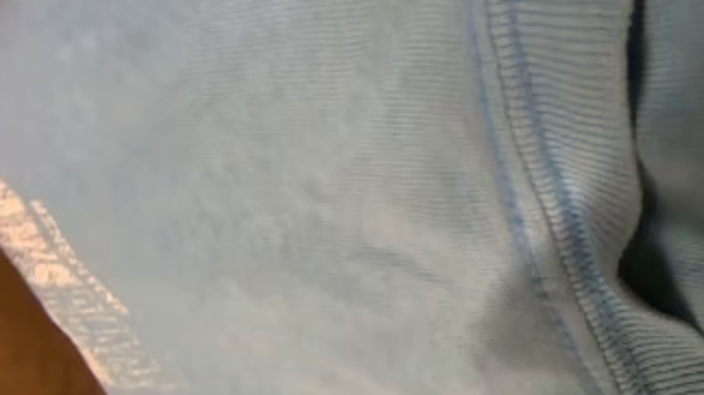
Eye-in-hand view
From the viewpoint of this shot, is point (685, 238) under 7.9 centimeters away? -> nope
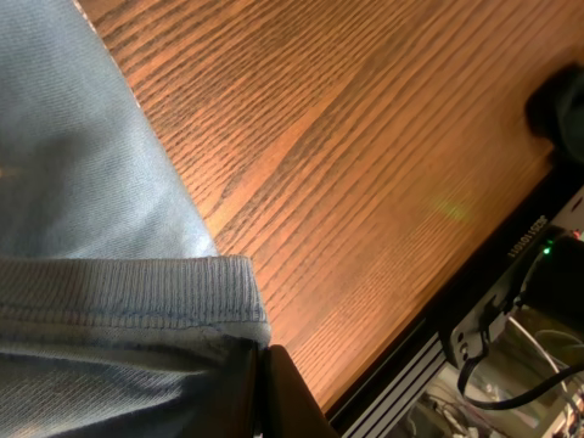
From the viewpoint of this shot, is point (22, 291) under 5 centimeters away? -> nope
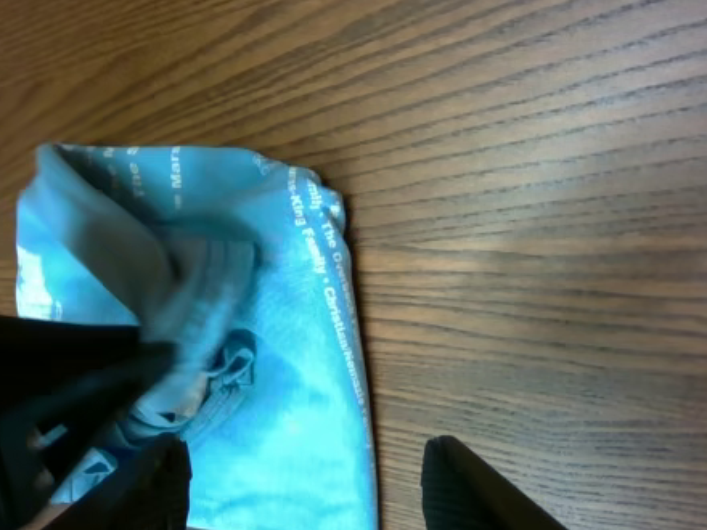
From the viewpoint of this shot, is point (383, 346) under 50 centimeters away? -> yep
